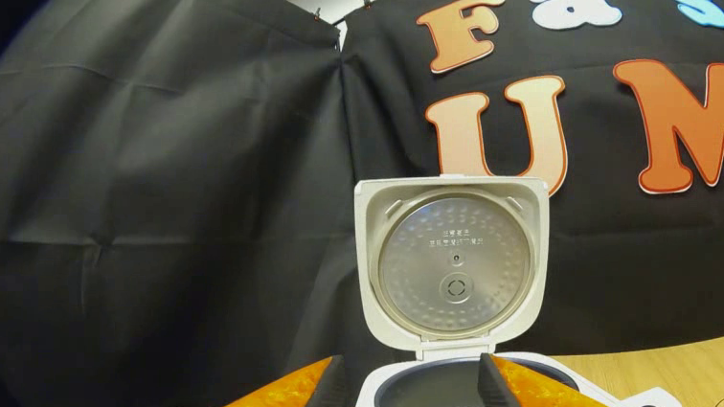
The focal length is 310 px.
Prompt: what is distance of the spot at (211, 73) to the camera
A rough figure will do.
Response: about 67cm

Prompt: what depth is the spot at (177, 80) at
A rough figure will do.
Response: about 59cm

Prompt: Depth check: which is nearer the camera, the spot at (176, 306) or the spot at (398, 44)?
Response: the spot at (176, 306)

Prompt: What's the range from the camera to the spot at (304, 359)? A rough figure will do.
Response: about 68cm

Prompt: Between the spot at (211, 73) and the spot at (304, 359), what's the distance? A rough figure will do.
Response: about 87cm

Prompt: Estimate the camera's range to the spot at (374, 33). A rough figure will do.
Response: about 101cm

Prompt: please estimate depth for the spot at (628, 382)
A rough figure will do.
Response: about 30cm

